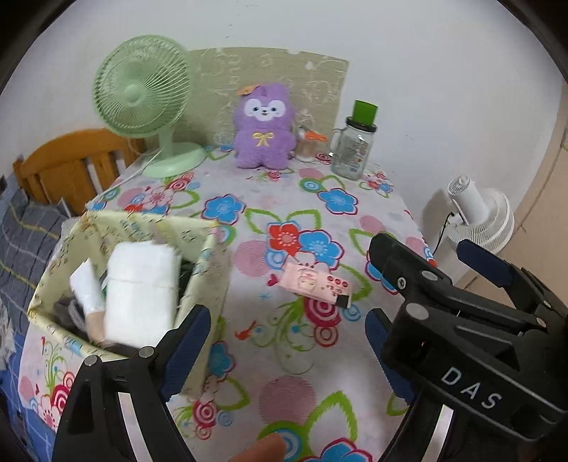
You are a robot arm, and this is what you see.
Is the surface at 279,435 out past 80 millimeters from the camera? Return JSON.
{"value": true}
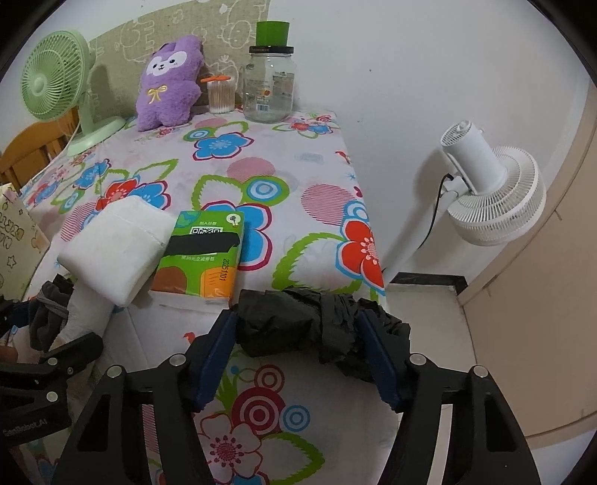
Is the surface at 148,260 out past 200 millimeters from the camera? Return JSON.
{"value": false}
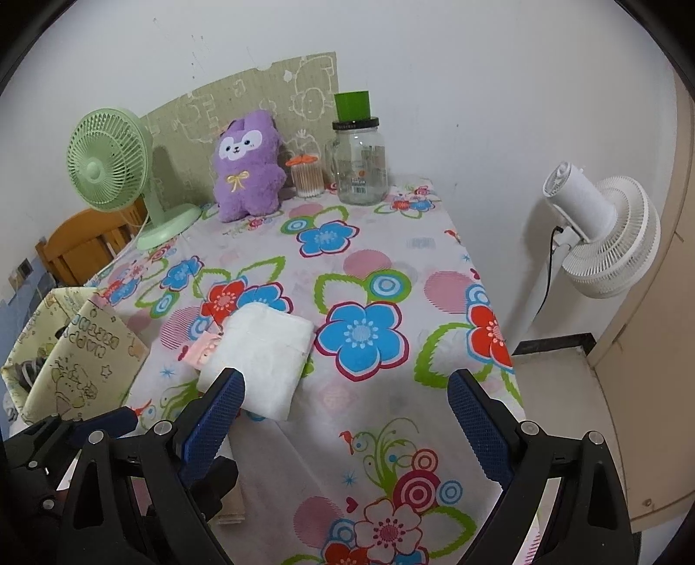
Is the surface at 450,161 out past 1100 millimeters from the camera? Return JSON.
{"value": false}
